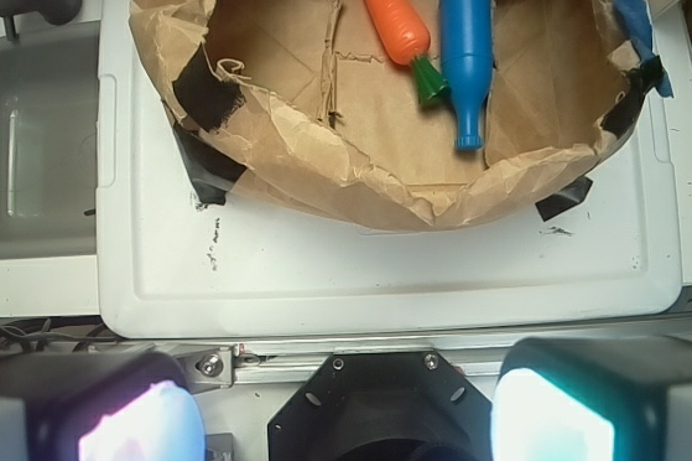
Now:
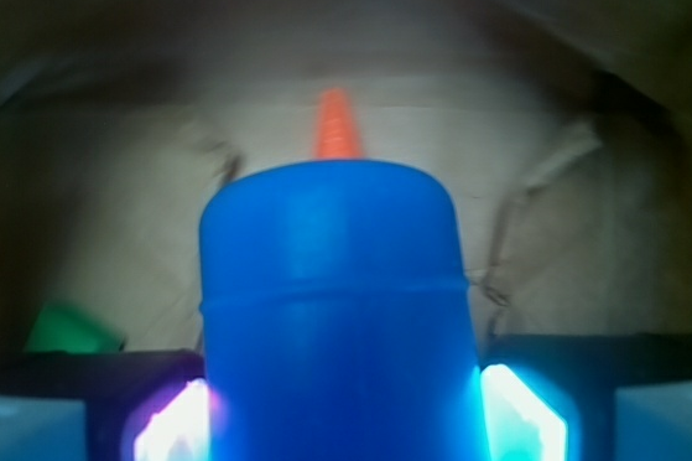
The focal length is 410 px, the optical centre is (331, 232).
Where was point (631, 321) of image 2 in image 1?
[567, 82]
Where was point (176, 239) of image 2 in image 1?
[311, 48]
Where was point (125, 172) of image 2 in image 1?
[282, 15]
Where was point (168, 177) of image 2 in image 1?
[306, 16]
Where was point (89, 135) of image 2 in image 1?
out of view
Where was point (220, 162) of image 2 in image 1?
[334, 8]
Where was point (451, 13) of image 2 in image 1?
out of view
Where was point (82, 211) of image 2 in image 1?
[258, 35]
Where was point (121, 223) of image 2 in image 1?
[280, 41]
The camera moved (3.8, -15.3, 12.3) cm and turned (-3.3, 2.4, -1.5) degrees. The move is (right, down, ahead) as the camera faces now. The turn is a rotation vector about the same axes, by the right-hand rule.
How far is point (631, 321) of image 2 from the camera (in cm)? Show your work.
In image 1: (567, 82)
Lens distortion: too large to triangulate
Depth by eye ≈ 15.5 cm
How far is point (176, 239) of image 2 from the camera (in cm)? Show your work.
In image 1: (311, 48)
Lens distortion: small
With the camera's turn undone = (311, 48) rotated by (3.3, -2.4, 1.5) degrees = (298, 18)
Shift in y = 18 - 239 = -221 px
Pixels from centre = 18 - 232 = -214 px
Depth = (focal length · move down - pixels from centre · move ahead) / shift = (410 · (-15.3) - (-214) · 12.3) / (-221) = (-6273 - (-2632.2)) / (-221) = -3640.8 / (-221) = 16.5 cm
